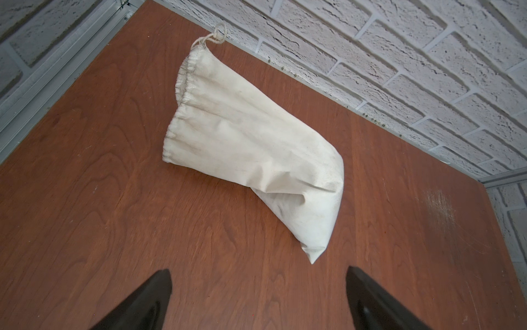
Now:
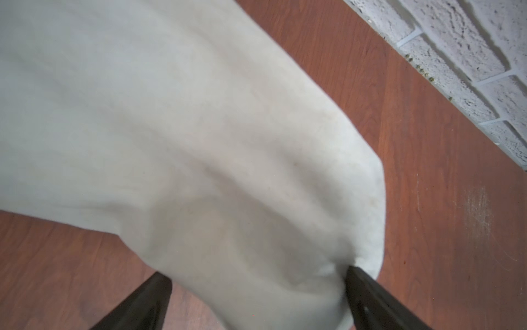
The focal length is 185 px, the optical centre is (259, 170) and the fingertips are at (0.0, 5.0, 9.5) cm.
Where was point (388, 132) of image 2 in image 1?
[358, 154]
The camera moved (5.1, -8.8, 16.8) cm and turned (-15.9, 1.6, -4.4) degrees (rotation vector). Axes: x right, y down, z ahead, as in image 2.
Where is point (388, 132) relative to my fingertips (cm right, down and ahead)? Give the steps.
Match in image 1: (358, 154)
Lens distortion: small
Corrected for the turn = (358, 154) rotated by (15.9, -1.6, 4.4) degrees = (360, 108)
Disparity in x = 360 - 388 = -28 px
Pixels from centre = 360 - 259 = 101 px
Depth = (focal length · move right - pixels from centre · move ahead) / disparity = (185 · 5.1 - 101 · 16.8) / (-28) = (943.5 - 1696.8) / (-28) = -753.3 / (-28) = 26.9 cm
Right of the camera ≈ 18.8 cm
Down from the camera ≈ -5.2 cm
From the fingertips = (right, down, depth) - fingertips = (18.8, -5.2, 26.9) - (0.0, 5.0, 9.5) = (18.8, -10.2, 17.4) cm
Between the fingers? no
